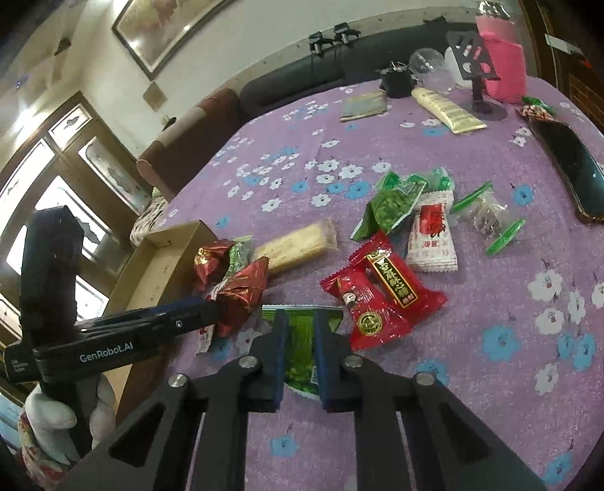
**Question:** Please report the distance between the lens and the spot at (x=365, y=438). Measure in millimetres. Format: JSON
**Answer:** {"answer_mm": 45}

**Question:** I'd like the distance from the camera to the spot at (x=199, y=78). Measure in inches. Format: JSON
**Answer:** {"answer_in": 56.7}

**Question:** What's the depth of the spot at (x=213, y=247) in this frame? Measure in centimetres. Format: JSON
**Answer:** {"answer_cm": 23.2}

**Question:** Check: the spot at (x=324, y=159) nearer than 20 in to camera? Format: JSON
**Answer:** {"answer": true}

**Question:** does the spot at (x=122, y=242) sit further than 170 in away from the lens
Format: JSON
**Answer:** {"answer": false}

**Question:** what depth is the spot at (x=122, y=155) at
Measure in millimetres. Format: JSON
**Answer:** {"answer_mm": 2307}

